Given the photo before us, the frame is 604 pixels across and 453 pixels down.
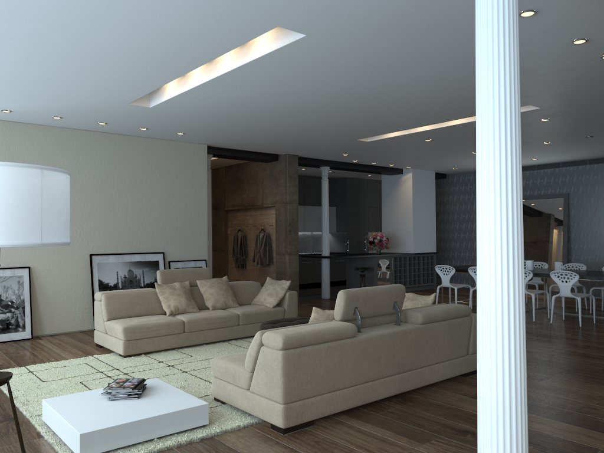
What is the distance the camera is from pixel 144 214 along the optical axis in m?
8.39

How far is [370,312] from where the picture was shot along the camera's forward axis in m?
4.51

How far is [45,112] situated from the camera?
6.73m

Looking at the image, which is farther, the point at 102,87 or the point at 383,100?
the point at 383,100

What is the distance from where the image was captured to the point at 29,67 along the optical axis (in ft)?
16.2

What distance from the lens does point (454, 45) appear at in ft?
14.5

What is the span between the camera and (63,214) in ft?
8.29

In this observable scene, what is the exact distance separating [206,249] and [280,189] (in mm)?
2154

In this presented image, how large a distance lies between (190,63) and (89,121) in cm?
310

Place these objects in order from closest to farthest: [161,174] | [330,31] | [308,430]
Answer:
1. [308,430]
2. [330,31]
3. [161,174]

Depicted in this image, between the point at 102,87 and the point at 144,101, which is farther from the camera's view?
the point at 144,101

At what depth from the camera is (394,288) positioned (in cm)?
467

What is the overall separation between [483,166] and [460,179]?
12.4 metres

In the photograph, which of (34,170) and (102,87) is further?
(102,87)

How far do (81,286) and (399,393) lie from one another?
5228mm

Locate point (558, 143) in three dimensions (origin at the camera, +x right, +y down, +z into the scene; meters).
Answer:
(4.54, -1.48, 9.27)

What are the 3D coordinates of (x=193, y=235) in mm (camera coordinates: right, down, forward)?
(-1852, 156, 8950)

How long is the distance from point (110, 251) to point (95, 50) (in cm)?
419

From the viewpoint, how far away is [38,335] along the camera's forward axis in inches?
291

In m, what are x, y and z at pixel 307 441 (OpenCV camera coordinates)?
(0.04, 1.46, 3.55)

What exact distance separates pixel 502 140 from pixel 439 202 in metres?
12.7

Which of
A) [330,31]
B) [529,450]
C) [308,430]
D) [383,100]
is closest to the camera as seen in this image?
[529,450]

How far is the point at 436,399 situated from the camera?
14.6ft
